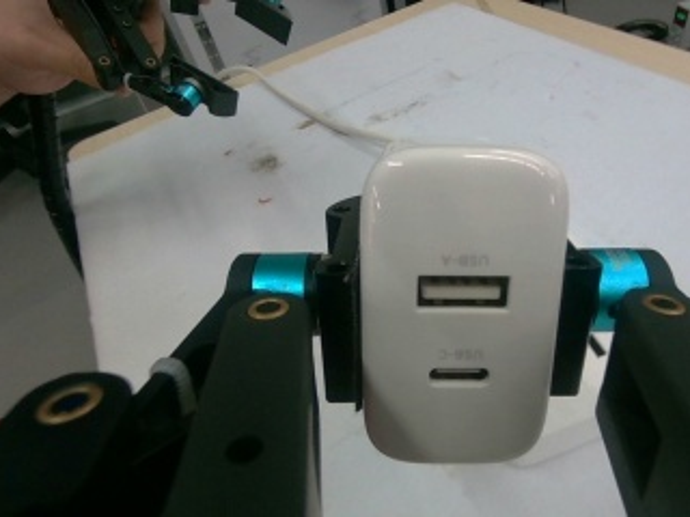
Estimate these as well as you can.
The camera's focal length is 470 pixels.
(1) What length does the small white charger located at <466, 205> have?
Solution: 2 in
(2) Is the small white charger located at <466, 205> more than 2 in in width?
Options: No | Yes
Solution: No
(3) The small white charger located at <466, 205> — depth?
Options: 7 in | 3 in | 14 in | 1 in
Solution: 3 in
